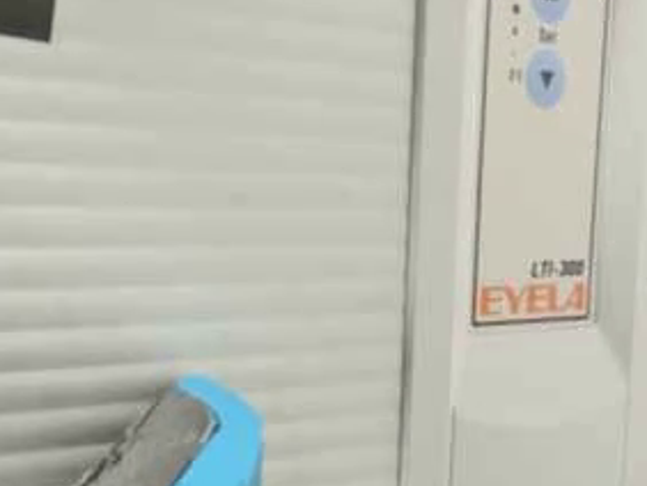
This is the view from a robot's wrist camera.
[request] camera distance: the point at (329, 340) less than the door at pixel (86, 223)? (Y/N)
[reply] N
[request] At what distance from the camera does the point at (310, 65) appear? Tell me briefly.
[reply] About 13 cm from the camera.
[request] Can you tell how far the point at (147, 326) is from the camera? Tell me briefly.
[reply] That's 12 cm.
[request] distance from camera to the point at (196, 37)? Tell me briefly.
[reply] About 12 cm.
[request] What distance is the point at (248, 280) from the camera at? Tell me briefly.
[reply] It's roughly 13 cm from the lens.
